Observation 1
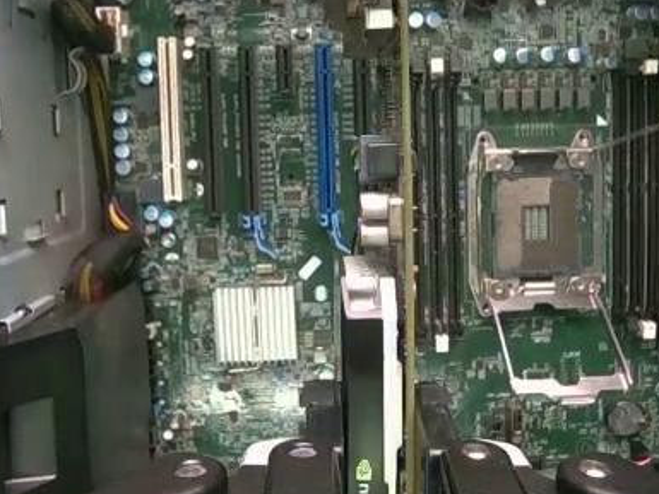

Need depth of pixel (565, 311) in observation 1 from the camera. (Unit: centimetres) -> Looks like 38.1 cm.
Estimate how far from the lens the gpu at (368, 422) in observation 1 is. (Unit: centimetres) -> 13.0 cm.
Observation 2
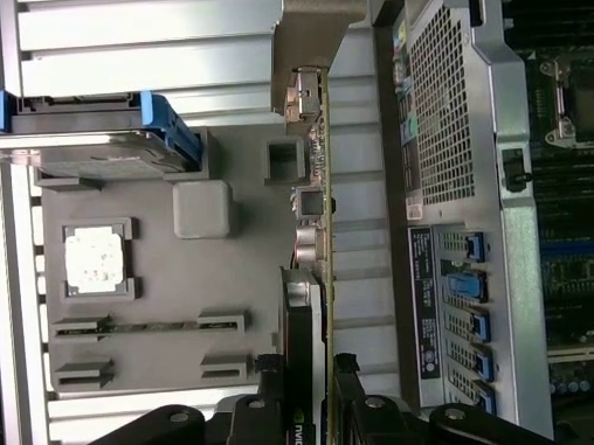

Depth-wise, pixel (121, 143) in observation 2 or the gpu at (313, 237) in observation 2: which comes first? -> The gpu at (313, 237) in observation 2, by the look of it.
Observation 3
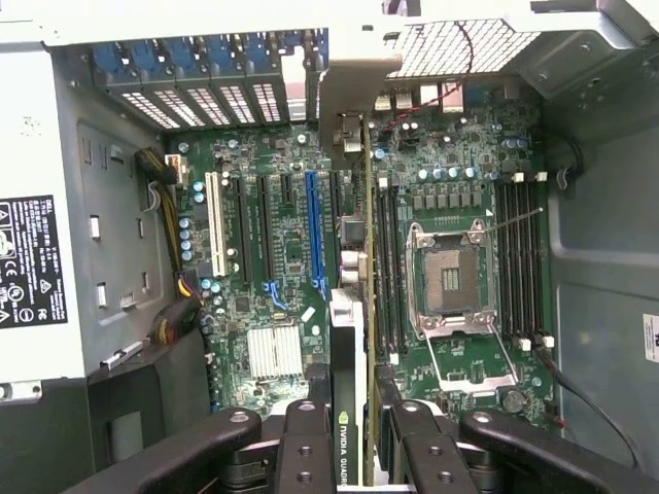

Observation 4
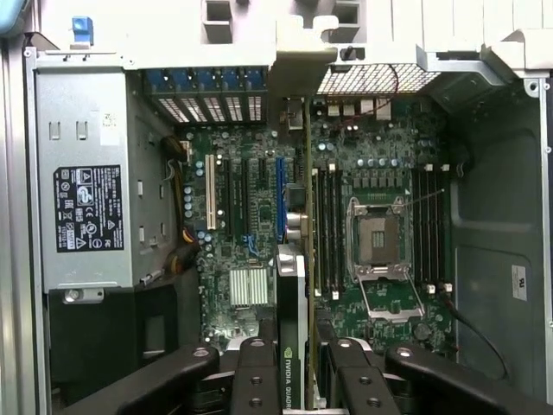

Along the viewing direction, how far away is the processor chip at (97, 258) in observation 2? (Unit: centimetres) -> About 34.9 cm.
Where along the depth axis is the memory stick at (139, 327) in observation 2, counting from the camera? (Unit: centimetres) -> That's 35.2 cm.
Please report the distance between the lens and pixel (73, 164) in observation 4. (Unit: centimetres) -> Its depth is about 25.2 cm.
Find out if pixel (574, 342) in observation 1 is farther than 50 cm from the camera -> No
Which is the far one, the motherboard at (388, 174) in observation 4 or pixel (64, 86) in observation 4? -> the motherboard at (388, 174) in observation 4
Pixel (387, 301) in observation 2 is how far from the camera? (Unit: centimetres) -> Estimated at 37.6 cm.
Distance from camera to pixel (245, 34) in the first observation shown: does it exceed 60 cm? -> No
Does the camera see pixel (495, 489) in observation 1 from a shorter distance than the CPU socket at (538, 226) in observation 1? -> Yes
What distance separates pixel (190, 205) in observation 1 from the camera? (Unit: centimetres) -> 36.7 cm or so.
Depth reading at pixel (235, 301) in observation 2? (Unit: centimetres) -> Estimated at 36.8 cm.
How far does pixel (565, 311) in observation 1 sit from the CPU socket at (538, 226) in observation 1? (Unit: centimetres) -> roughly 5.2 cm
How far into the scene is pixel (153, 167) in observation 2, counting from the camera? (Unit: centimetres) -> 30.2 cm, roughly.
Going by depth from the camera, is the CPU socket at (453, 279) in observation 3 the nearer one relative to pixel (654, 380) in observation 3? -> No
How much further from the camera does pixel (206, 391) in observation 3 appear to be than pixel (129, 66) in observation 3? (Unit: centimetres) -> Around 9.7 cm, I think.
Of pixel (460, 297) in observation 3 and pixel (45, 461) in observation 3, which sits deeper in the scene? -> Pixel (460, 297) in observation 3 lies farther out.
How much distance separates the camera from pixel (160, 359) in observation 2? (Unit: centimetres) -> About 36.3 cm from the camera.
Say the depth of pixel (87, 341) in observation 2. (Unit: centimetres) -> About 33.6 cm.
